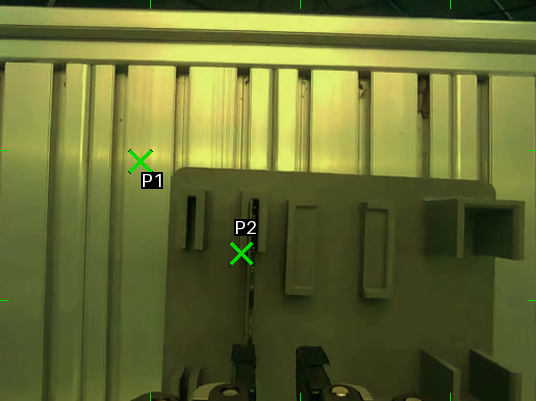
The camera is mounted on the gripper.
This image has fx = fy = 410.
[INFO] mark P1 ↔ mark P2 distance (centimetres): 8.8
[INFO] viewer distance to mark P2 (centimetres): 25.5
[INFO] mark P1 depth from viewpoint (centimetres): 26.1
